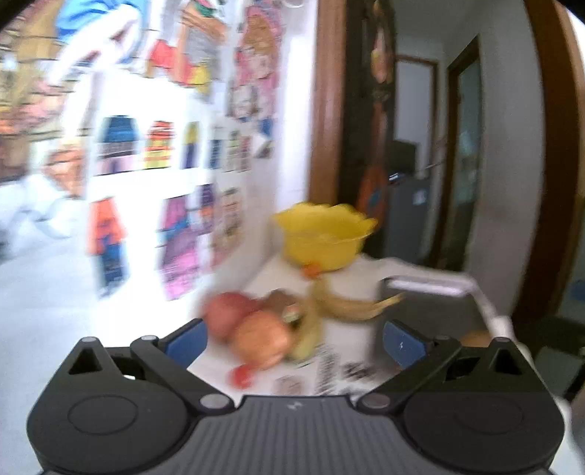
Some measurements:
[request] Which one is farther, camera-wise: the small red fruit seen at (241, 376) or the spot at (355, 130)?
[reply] the spot at (355, 130)
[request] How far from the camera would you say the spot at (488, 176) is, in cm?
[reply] The camera is 135.1 cm from the spot at (488, 176).
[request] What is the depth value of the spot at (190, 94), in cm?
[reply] It's about 26.0 cm away.
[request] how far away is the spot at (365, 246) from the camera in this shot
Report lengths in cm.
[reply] About 130.7 cm from the camera.
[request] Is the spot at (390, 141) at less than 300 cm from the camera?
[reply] yes
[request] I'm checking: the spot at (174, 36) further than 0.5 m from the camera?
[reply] no
